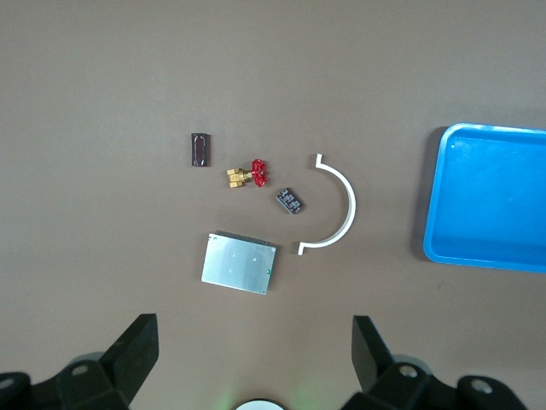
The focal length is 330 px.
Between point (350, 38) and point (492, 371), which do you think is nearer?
point (350, 38)

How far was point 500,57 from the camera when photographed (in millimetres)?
599

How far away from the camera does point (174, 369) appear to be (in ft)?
2.359

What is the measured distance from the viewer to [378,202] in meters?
0.648

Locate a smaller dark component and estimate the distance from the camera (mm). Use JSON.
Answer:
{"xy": [290, 202], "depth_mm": 628}

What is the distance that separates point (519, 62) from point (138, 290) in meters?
0.862

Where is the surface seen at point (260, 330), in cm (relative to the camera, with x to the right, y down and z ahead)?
(-3.2, 25.9, 69.8)

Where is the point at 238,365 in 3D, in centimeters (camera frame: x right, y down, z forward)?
(-8.1, 33.8, 71.2)

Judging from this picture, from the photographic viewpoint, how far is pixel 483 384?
95 millimetres

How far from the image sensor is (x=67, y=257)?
0.687m

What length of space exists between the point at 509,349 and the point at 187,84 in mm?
849

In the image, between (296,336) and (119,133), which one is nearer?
(119,133)

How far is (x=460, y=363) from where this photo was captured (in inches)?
27.37

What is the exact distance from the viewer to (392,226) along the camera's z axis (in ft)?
2.148

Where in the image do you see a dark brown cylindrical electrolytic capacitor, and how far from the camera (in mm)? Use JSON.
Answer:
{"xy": [201, 150], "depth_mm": 629}

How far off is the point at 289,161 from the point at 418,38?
32.5 cm

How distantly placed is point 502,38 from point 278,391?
0.825 meters

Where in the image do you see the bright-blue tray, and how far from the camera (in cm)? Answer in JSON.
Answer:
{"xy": [438, 196], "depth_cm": 63.9}

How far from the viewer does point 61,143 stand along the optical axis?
2.134ft
